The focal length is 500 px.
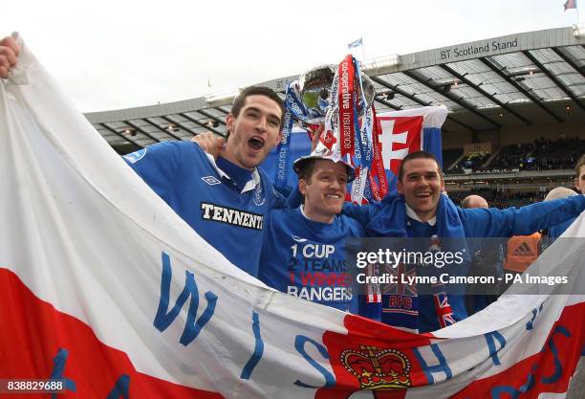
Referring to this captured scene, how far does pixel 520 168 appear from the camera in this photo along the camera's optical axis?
26.9m

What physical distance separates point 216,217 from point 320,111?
72.3 inches

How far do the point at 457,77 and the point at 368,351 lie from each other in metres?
20.1

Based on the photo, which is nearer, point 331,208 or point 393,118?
point 331,208

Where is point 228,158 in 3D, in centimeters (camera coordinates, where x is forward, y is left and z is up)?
(262, 34, 22)

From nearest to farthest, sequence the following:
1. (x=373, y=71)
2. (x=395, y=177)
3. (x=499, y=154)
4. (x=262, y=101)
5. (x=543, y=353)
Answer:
(x=543, y=353) < (x=262, y=101) < (x=395, y=177) < (x=373, y=71) < (x=499, y=154)

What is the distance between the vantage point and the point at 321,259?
255cm

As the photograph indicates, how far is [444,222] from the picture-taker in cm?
272

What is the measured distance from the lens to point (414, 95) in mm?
22641

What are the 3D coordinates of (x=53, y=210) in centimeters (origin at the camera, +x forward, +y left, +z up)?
(168, 81, -4)

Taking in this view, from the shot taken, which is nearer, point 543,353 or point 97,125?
point 543,353

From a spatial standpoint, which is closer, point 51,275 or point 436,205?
point 51,275

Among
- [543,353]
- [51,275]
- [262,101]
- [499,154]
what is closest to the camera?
[51,275]

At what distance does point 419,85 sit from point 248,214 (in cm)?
2032

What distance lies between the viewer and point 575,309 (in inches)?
90.4

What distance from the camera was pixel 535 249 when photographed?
117 inches

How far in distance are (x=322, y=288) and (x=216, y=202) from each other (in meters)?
0.69

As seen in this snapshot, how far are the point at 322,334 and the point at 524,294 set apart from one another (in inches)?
41.4

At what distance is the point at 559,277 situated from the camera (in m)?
2.38

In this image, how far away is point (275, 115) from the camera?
2.69 meters

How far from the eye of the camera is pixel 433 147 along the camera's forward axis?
4.50m

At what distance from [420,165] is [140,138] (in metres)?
32.2

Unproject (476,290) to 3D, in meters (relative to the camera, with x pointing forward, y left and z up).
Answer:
(2.87, -1.07, -0.53)
